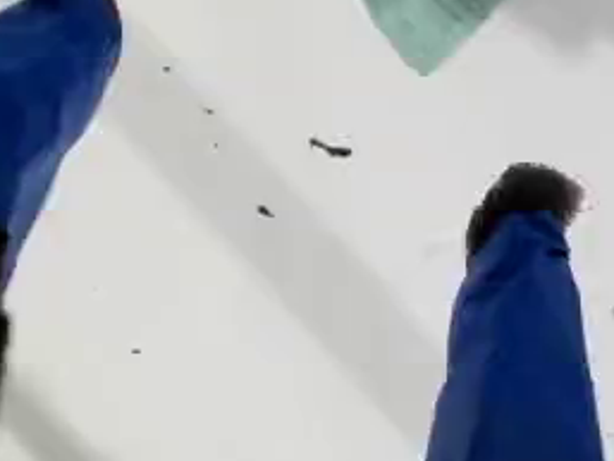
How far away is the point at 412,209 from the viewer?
0.24m

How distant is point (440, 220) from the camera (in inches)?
9.42

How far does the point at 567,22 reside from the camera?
7.83 inches

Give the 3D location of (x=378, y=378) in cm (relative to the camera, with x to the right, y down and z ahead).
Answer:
(1.7, 3.5, 27.8)

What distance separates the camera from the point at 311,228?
26.6cm

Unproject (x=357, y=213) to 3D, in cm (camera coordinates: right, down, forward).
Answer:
(1.1, -0.4, 25.4)

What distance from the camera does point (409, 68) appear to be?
8.81 inches

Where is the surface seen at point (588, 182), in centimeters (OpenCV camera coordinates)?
(5.2, -0.9, 21.3)

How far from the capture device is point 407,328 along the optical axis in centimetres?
26.3

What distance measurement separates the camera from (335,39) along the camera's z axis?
0.23 m

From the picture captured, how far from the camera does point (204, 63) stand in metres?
0.26

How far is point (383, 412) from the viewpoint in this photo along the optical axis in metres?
0.28
